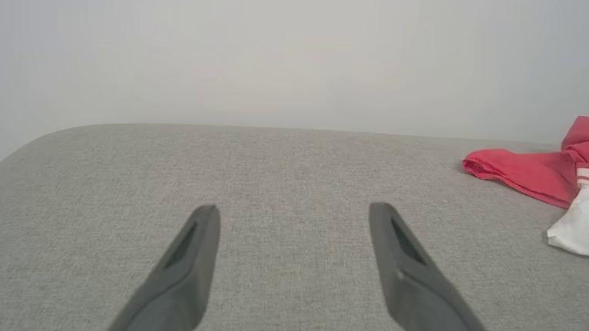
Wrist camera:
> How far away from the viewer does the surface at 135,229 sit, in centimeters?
30.1 centimeters
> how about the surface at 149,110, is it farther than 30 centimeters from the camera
Yes
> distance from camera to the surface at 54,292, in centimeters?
25.4 centimeters
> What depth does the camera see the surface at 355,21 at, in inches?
22.3 inches
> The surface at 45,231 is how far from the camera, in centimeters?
30.1 centimeters
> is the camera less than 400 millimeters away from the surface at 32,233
Yes
